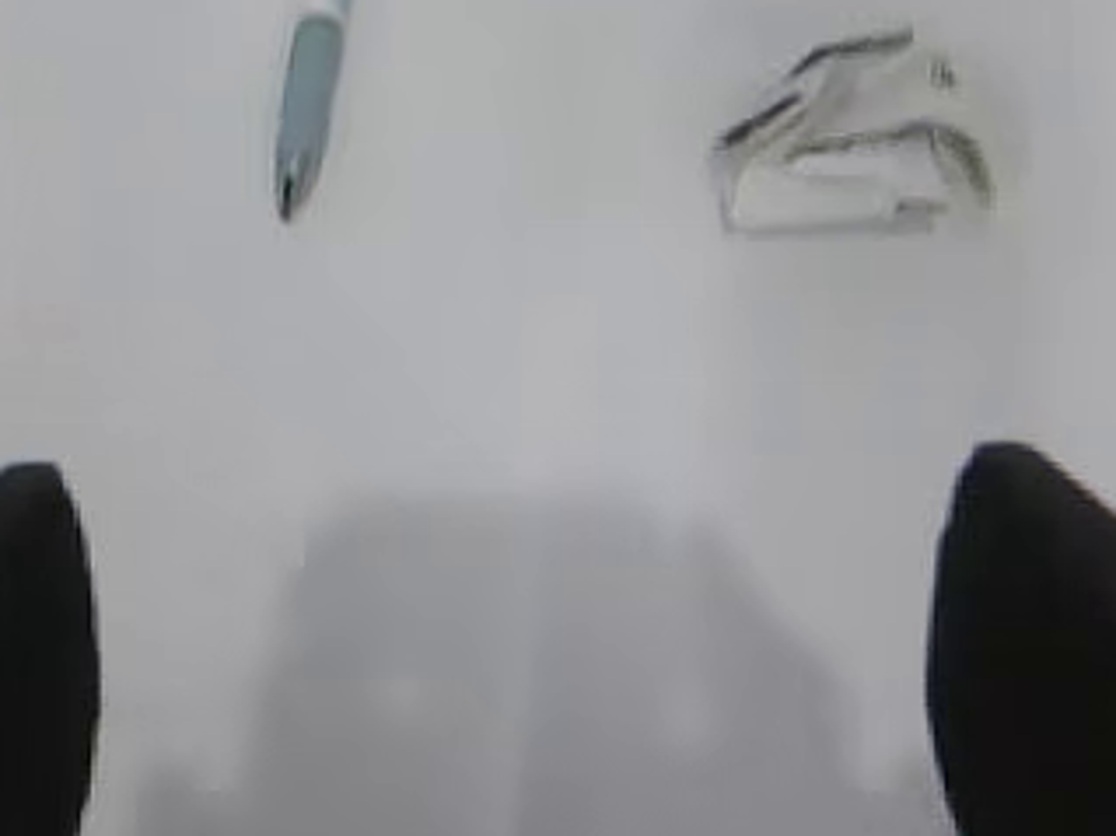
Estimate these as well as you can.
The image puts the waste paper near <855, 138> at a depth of 15 inches.
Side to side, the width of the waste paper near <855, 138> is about 2 inches.
